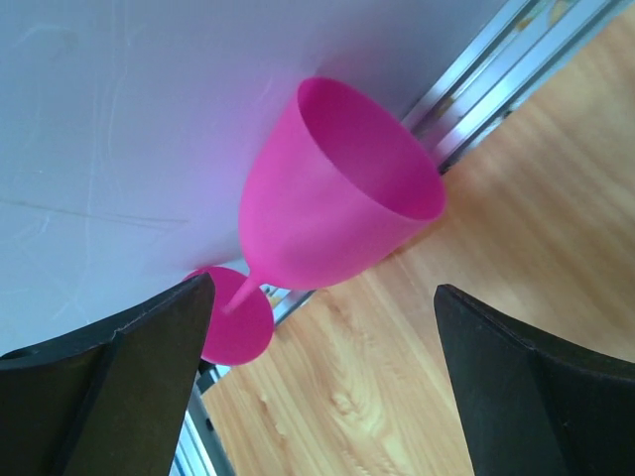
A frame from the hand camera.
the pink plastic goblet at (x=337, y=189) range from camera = 14 cm
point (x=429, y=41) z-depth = 20 cm
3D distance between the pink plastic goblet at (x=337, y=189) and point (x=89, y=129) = 9 cm
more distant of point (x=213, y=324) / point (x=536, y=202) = point (x=213, y=324)
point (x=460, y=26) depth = 20 cm
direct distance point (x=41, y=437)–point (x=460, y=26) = 23 cm
